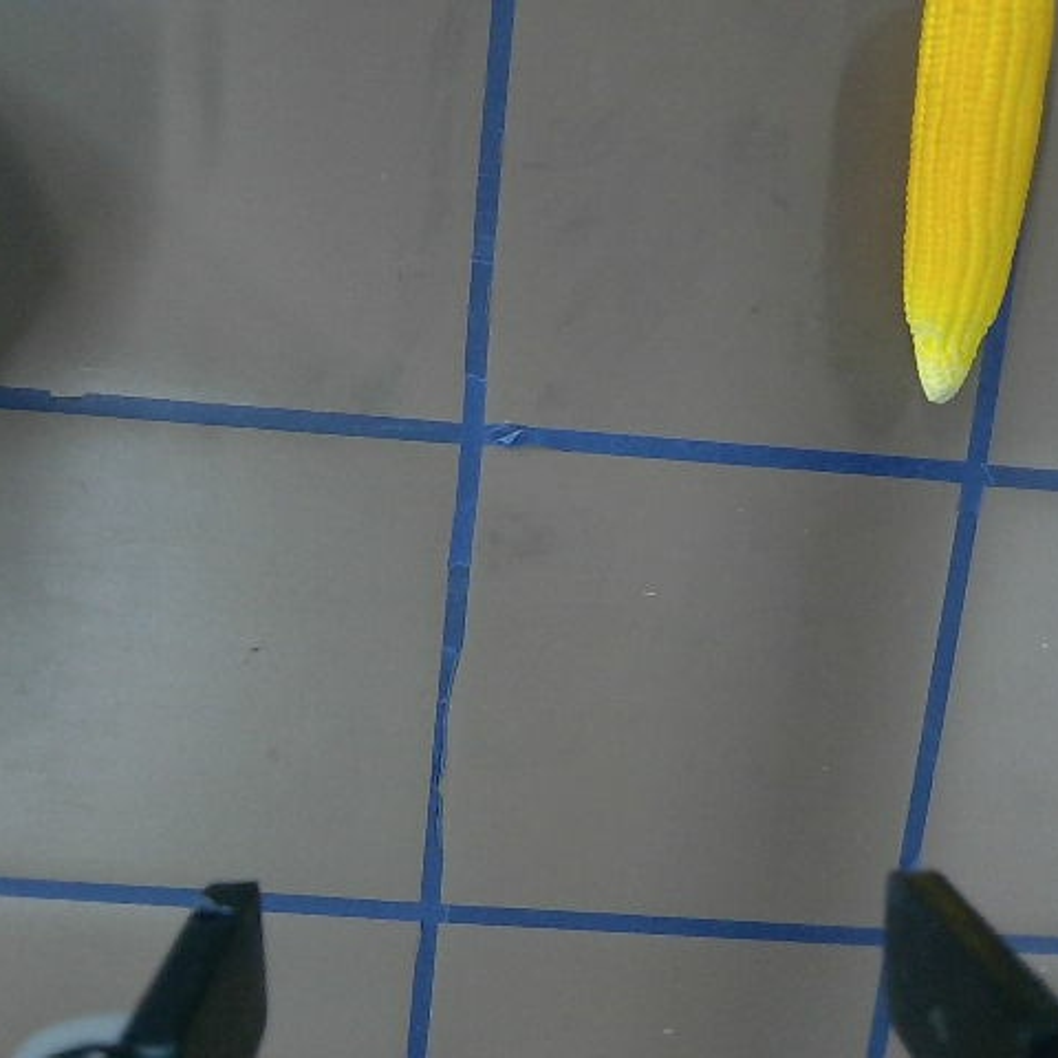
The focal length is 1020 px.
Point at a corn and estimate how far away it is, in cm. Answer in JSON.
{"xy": [984, 49], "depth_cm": 40.5}
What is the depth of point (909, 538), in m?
0.49
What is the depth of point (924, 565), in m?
0.49
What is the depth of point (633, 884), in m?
0.51
